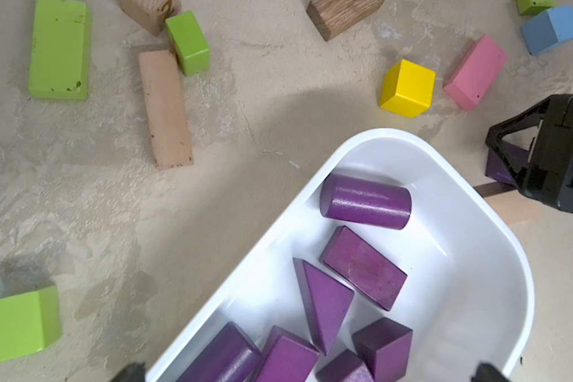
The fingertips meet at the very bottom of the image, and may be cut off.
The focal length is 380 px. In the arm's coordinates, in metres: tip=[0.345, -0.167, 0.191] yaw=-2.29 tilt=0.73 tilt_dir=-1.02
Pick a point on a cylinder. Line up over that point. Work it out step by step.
Cylinder: at (357, 200)
Spot straight below the gripper: (248, 302)
Offset right in the image ~ 0.067 m
Offset up in the image ~ 0.063 m
Image right, in the arm's axes = (cos(yaw), sin(yaw)) = (cos(-2.29), sin(-2.29)) = (-0.659, -0.752)
Image up, in the arm's axes = (-sin(yaw), cos(yaw)) = (0.752, -0.659)
Move = offset right * image right + offset up * image up = 0.067 * (-0.659, -0.752) + 0.063 * (0.752, -0.659) = (0.003, -0.092) m
New position = tip + move = (0.345, -0.167) + (0.003, -0.092) = (0.348, -0.259) m
Distance to move = sqrt(0.003**2 + (-0.092)**2) = 0.092 m
Lined up to begin with (within 0.02 m)? 0.092 >= 0.02, so no
